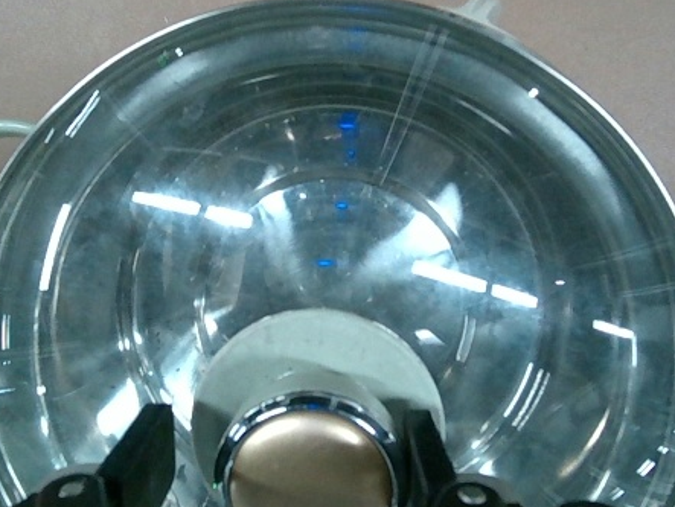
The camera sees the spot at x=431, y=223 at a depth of 269 mm.
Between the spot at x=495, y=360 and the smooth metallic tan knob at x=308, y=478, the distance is 158 mm.
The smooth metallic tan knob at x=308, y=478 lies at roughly 134 mm from the camera.
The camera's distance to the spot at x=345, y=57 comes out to 181 mm.
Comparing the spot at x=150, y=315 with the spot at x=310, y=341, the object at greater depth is the spot at x=150, y=315.
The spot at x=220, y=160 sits 245 mm from the camera.
